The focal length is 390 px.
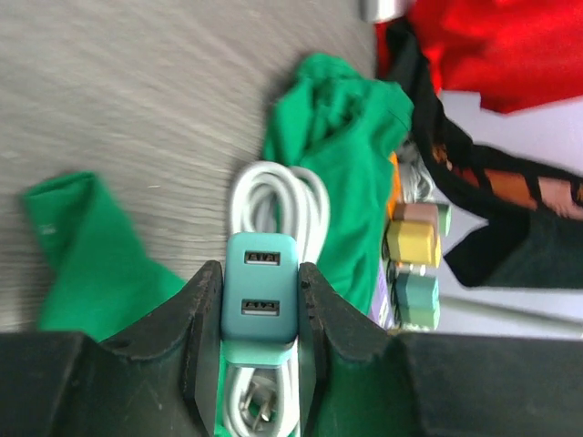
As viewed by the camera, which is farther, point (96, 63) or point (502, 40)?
point (502, 40)

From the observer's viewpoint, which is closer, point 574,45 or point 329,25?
point 329,25

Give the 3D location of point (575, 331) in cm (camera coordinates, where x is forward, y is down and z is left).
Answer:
(75.1, 20.7, -51.6)

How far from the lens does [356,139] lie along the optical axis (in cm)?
28.6

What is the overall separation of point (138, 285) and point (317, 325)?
0.340ft

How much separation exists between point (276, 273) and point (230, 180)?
0.112 metres

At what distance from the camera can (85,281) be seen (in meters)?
0.141

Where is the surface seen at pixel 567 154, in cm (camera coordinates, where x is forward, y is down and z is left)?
(79.8, -12.4, -53.3)

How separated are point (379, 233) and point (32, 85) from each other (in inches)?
11.84

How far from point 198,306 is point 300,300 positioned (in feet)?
0.084

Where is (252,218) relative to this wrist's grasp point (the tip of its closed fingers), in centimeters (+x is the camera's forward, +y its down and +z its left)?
(9.6, -1.9, 1.1)

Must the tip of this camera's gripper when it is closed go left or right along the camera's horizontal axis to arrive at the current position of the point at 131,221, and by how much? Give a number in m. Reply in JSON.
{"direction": "left", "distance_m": 0.058}

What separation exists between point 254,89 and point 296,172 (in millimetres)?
58

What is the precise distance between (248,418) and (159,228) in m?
0.133

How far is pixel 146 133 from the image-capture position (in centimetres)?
17.3

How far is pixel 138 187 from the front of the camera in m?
0.171

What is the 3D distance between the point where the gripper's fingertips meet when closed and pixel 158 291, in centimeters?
5.4

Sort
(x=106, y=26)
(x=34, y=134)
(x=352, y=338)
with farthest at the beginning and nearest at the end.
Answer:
(x=106, y=26) → (x=34, y=134) → (x=352, y=338)

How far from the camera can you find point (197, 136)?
0.203 meters

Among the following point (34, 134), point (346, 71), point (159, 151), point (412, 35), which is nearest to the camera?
point (34, 134)

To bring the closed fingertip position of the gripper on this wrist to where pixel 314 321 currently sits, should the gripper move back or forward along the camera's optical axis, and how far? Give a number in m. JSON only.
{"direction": "back", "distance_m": 0.061}

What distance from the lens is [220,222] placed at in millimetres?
227

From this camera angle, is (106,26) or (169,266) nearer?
(106,26)

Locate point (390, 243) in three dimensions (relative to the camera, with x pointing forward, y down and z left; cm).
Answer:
(43.7, 2.7, -10.6)

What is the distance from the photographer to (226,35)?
0.711 feet

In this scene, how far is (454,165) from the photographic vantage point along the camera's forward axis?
643 mm

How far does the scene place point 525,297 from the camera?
0.799 meters
